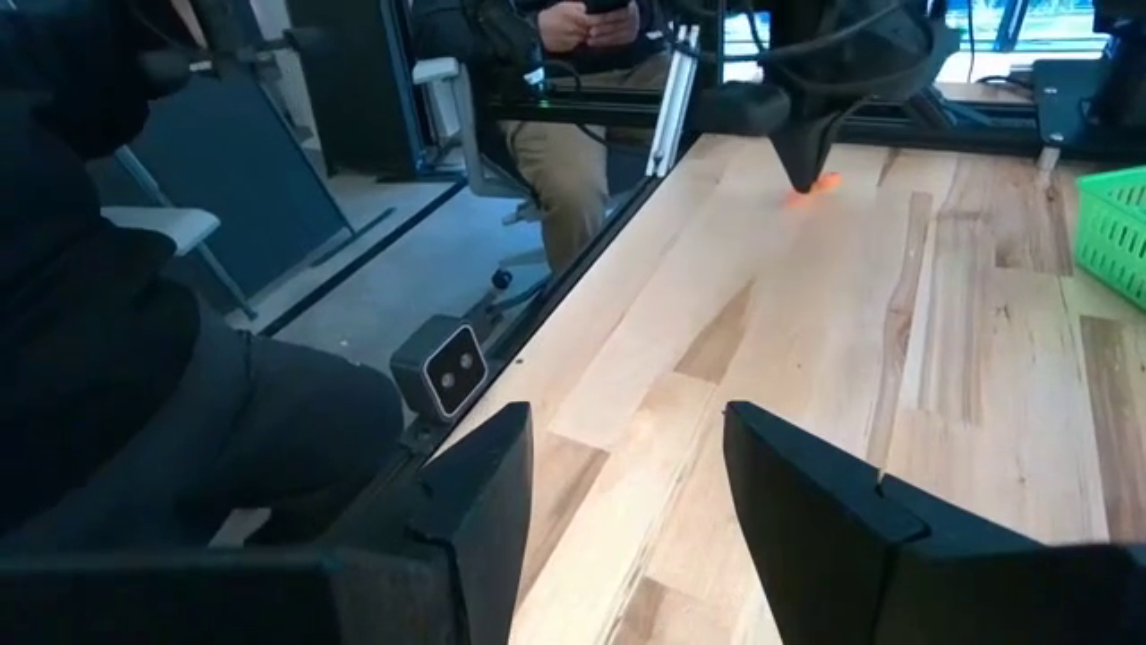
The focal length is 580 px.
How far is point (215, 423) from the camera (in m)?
0.643
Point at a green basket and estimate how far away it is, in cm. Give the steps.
Pixel: (1112, 203)
Edges: (1110, 172), (1110, 287)
Span in the image = 287 - 172 = 115 px
Real span ~ 7.3 cm
Distance = focal length * real span / span in the image = 580 * 7.3 / 115 = 36.8 cm
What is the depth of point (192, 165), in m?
1.866
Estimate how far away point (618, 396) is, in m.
0.352
